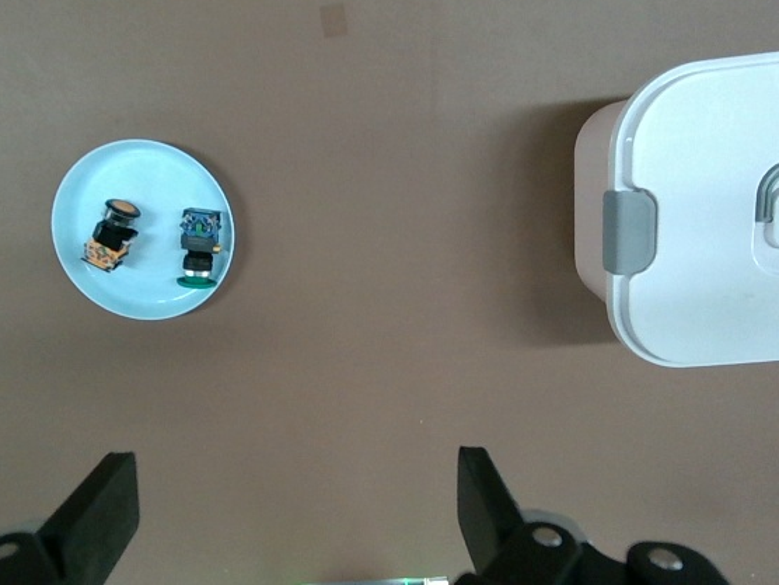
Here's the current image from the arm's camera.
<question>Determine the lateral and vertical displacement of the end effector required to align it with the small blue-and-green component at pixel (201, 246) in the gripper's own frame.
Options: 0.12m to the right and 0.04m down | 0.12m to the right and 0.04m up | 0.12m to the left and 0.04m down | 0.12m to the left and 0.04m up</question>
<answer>0.12m to the left and 0.04m up</answer>
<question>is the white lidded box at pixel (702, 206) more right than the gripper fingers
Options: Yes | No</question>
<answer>Yes</answer>
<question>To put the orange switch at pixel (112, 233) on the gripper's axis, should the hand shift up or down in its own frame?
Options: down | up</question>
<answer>up</answer>
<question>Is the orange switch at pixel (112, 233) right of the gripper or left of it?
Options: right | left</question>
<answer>left</answer>
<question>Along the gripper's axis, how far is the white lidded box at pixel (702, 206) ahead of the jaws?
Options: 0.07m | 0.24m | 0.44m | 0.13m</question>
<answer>0.24m</answer>
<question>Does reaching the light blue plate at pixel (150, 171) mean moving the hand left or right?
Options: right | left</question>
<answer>left</answer>
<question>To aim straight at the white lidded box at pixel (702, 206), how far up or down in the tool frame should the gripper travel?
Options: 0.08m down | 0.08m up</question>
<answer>0.08m up</answer>
